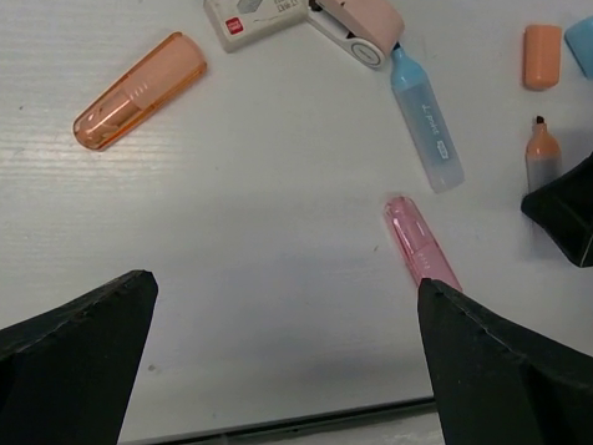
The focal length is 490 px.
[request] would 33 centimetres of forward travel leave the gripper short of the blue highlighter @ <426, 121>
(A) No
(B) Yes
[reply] (A)
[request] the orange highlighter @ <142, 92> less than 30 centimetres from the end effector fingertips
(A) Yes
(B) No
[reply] (A)
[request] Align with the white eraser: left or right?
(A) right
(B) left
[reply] (B)
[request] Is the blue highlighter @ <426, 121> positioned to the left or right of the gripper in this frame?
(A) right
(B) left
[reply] (A)
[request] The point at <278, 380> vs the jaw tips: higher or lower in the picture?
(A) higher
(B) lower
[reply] (B)
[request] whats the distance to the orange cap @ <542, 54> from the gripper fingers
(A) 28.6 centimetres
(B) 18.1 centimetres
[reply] (A)
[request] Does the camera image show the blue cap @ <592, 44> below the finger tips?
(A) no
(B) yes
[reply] (A)
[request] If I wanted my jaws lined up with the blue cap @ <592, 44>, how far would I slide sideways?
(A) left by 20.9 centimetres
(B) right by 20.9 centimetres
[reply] (B)
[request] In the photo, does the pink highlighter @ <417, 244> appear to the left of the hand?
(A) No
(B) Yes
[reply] (A)
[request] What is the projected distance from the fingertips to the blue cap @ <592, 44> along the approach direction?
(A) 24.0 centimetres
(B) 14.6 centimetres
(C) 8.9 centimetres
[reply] (A)
